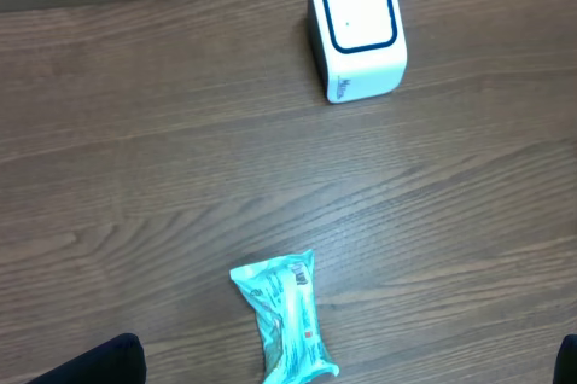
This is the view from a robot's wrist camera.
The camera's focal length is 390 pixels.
1. How far does the arm still need to advance before the fingertips are even with the teal packet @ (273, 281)? No need to be exact. Reply in plain English.
Approx. 24 cm.
2. On which side, left or right, of the fingers is the teal packet? Reply in plain English.
Left for the teal packet.
